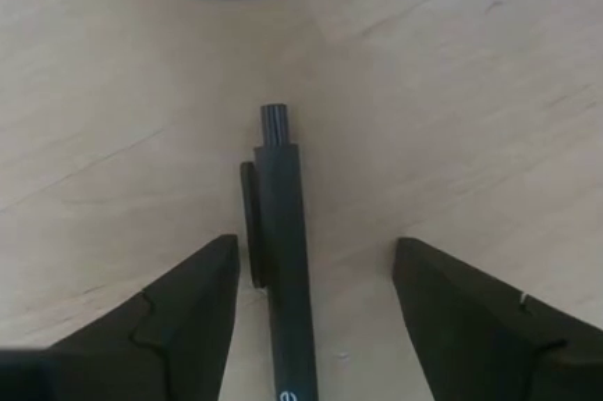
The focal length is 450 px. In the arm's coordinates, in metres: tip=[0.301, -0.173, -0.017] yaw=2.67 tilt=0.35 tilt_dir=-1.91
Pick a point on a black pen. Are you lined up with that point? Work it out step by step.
Black pen: pixel (288, 274)
Where the gripper would land: (329, 252)
Offset right in the picture ≈ -0.009 m
Offset up in the picture ≈ -0.004 m
Picture right, in the arm's axes = (cos(yaw), sin(yaw)) = (cos(2.67), sin(2.67)) = (-0.891, 0.454)
Picture up, in the arm's axes = (-sin(yaw), cos(yaw)) = (-0.454, -0.891)
Move = offset right · picture right + offset up · picture up = -0.009 · (-0.891, 0.454) + (-0.004) · (-0.454, -0.891) = (0.010, -0.001) m
Goal = tip + move = (0.301, -0.173) + (0.010, -0.001) = (0.311, -0.174) m
Length of the move = √(0.010² + (-0.001)²) = 0.010 m
Lined up (within 0.02 m)? 0.010 < 0.02, so yes
